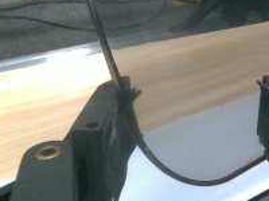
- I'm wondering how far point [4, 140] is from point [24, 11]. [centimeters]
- Around 119.5 cm.
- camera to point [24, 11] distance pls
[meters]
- Its depth is about 1.269 m.
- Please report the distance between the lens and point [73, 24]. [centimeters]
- Approximately 127.8 cm.
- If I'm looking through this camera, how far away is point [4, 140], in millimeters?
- 211 mm or so.
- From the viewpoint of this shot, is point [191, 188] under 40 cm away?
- Yes
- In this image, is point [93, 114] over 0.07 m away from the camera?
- Yes
